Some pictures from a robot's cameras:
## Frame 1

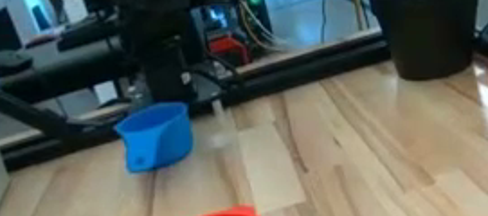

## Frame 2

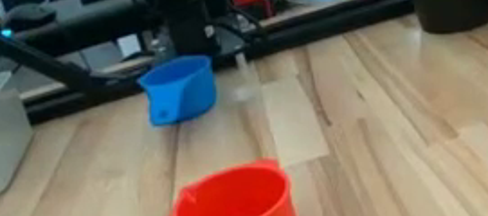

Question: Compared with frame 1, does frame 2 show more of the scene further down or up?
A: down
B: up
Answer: A

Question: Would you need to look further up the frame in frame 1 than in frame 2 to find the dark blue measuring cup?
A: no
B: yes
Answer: A

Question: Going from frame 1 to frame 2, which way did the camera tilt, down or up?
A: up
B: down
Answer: B

